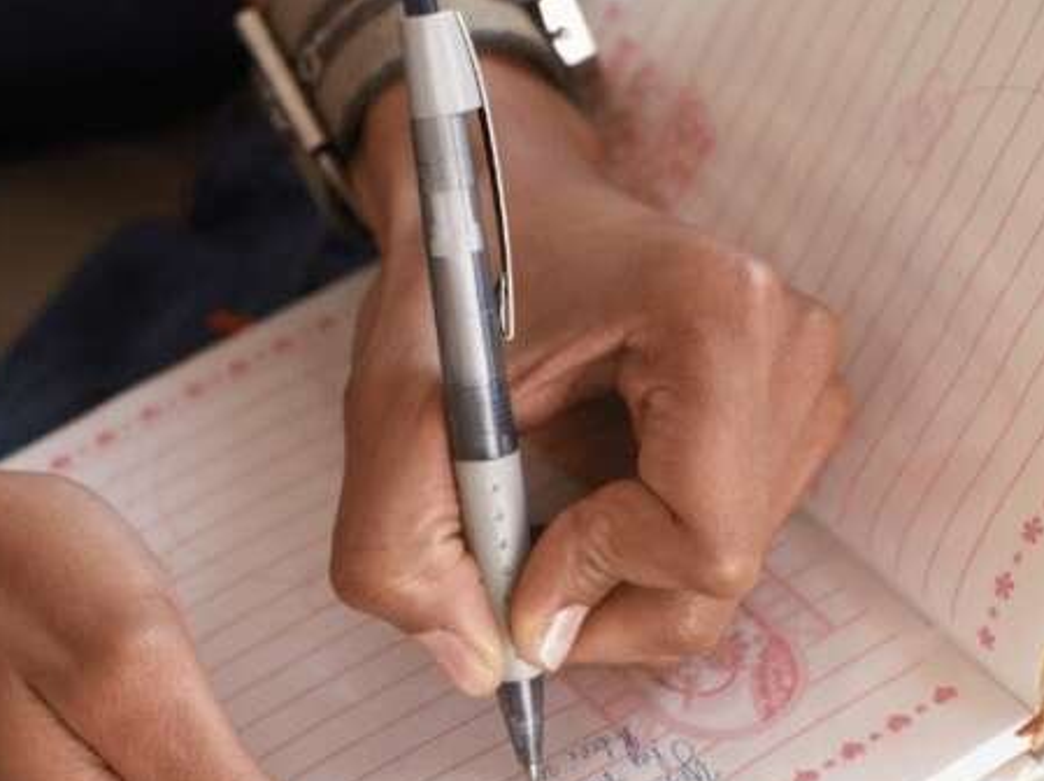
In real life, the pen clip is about 5 centimeters long.
